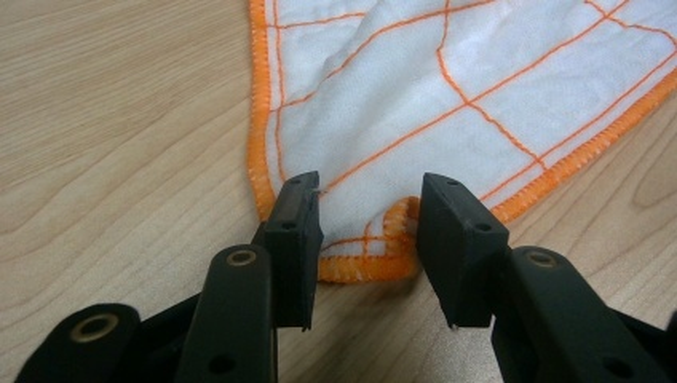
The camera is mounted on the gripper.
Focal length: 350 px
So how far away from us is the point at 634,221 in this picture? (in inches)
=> 4.7
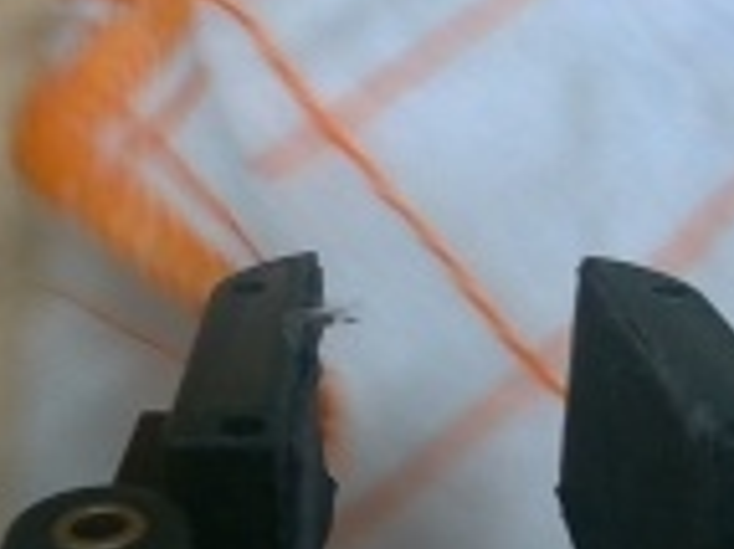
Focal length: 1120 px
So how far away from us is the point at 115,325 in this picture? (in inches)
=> 5.5
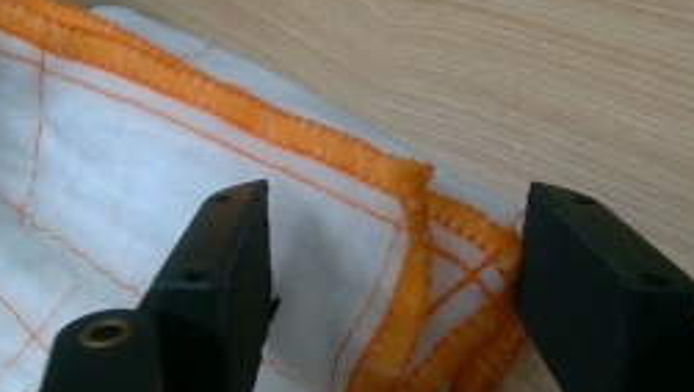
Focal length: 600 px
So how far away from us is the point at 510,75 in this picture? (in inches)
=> 6.3
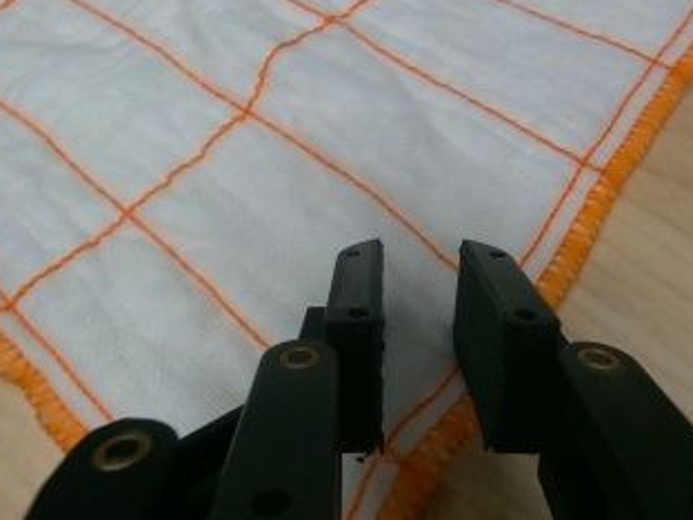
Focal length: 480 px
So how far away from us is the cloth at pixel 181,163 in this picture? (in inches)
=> 5.6
